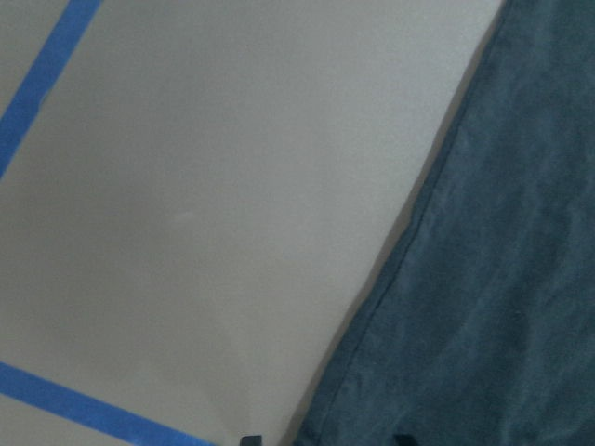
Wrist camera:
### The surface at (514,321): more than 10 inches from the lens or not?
No.

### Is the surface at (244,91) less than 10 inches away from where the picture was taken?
Yes.

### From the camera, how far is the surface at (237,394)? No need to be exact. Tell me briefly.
The distance between the lens and the surface at (237,394) is 7 inches.

